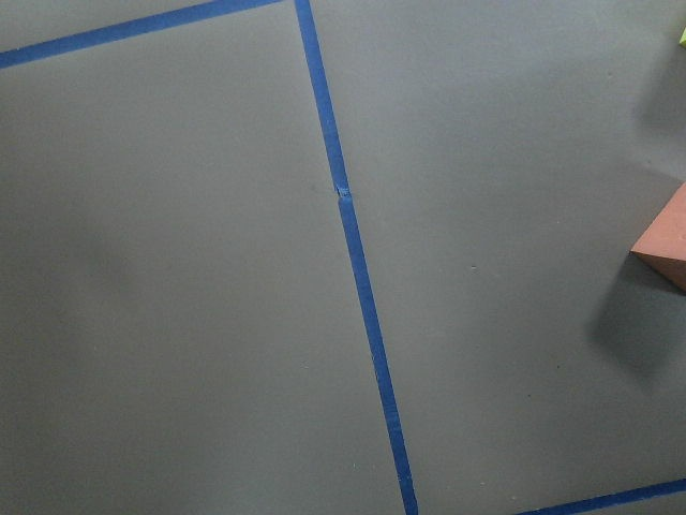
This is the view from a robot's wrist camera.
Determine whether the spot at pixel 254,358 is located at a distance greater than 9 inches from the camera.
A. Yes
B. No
A
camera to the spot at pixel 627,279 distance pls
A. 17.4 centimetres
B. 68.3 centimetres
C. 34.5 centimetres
C
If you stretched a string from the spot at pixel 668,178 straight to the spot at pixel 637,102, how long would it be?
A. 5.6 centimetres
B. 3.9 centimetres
A
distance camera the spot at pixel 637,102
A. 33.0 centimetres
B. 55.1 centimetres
A
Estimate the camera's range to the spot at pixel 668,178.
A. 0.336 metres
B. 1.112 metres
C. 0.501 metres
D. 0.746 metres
A
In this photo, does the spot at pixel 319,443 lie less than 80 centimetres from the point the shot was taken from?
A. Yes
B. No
A
